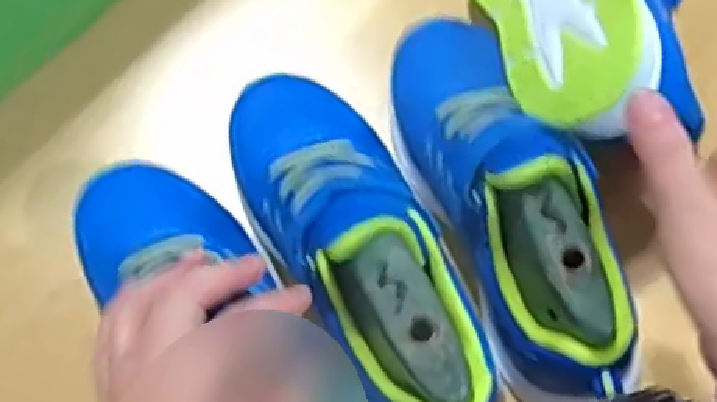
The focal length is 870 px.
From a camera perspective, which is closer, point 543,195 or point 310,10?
point 543,195

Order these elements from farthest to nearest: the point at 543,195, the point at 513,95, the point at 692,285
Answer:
the point at 513,95, the point at 543,195, the point at 692,285

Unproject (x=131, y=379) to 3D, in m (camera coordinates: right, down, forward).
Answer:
(-0.097, 0.077, 0.376)

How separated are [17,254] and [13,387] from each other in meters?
0.08

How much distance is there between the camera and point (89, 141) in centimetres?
54.7

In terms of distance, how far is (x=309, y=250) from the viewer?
0.42 m

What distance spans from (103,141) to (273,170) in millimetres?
142

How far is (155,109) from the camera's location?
55.6cm

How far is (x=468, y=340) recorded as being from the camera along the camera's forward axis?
1.387ft

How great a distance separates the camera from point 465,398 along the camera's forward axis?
39.0cm

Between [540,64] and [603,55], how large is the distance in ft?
0.14

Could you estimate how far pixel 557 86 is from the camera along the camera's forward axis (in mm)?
447

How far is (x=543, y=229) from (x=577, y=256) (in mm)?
20

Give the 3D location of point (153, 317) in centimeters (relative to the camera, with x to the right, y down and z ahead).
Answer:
(-8.9, 5.0, 38.1)

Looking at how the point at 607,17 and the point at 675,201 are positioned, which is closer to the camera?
the point at 675,201

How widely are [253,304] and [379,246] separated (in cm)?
6.4

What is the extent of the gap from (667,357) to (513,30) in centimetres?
21.1

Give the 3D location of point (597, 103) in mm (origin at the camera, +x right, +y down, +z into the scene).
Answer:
(118, -48, 428)

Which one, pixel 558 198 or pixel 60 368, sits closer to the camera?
pixel 558 198

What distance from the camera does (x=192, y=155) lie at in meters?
0.55

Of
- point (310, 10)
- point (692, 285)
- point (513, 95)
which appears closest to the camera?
point (692, 285)

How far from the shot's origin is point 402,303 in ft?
1.32

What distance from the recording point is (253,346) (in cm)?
38.2
